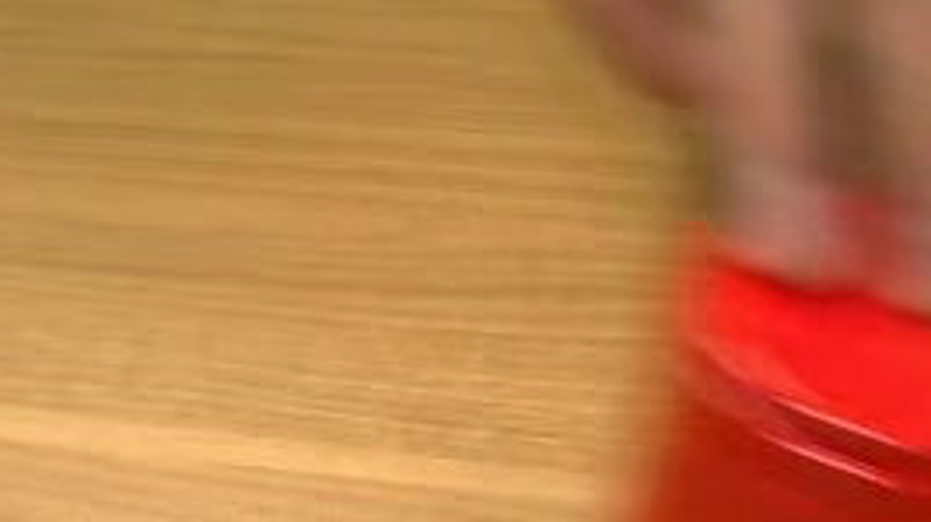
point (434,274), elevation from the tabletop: 0.0 inches.
